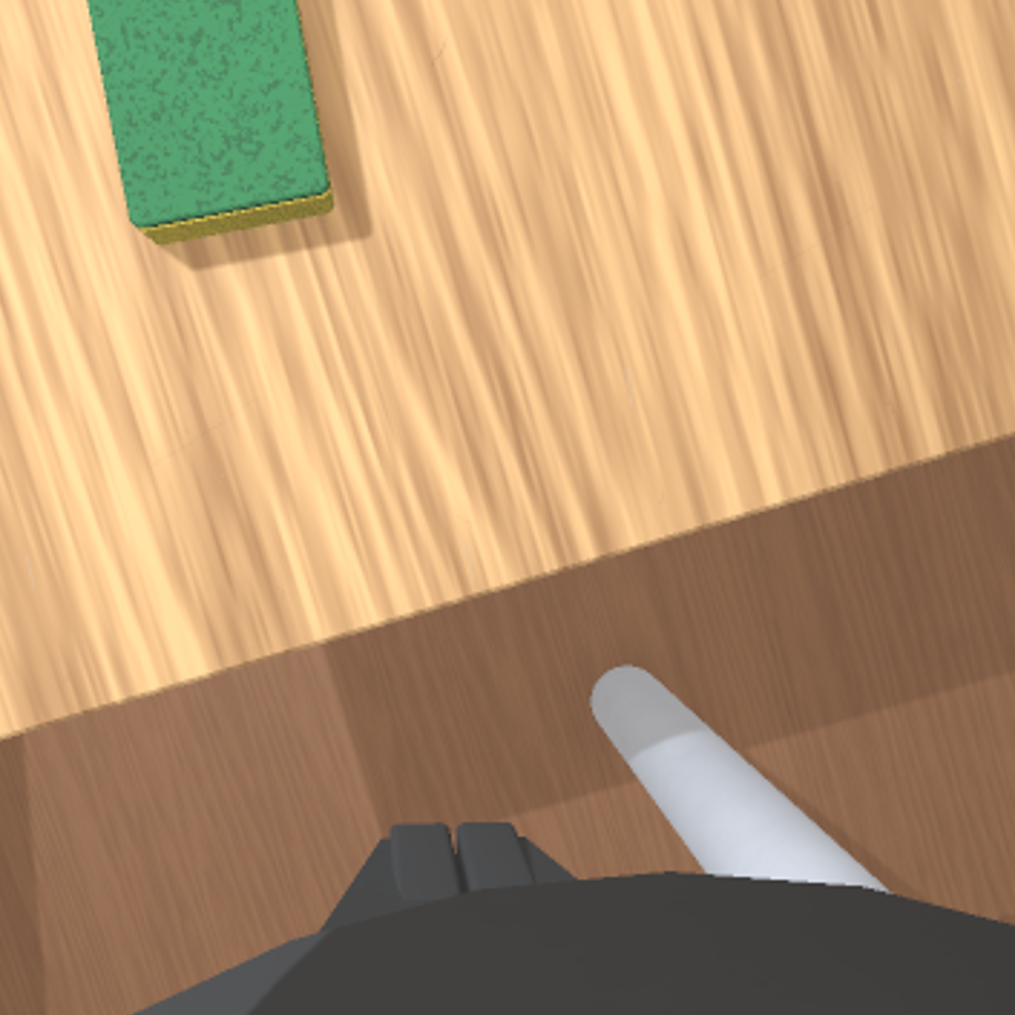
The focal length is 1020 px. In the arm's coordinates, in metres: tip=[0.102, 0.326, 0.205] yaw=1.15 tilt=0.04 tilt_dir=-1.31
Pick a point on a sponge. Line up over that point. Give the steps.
Sponge: pixel (202, 58)
Where the gripper would land: (416, 581)
Error right in the image: about -0.073 m
Error up in the image: about 0.191 m
Image right, in the arm's axes = (cos(yaw), sin(yaw)) = (cos(1.15), sin(1.15)) = (0.408, 0.913)
Image up, in the arm's axes = (-sin(yaw), cos(yaw)) = (-0.913, 0.408)
Move = error right * image right + error up * image up = -0.073 * (0.408, 0.913) + 0.191 * (-0.913, 0.408) = (-0.204, 0.011) m
New position = tip + move = (0.102, 0.326) + (-0.204, 0.011) = (-0.102, 0.337) m
Length of the move = sqrt((-0.204)^2 + 0.011^2) = 0.204 m
Lined up before moving (within 0.02 m)? 0.204 >= 0.02, so no
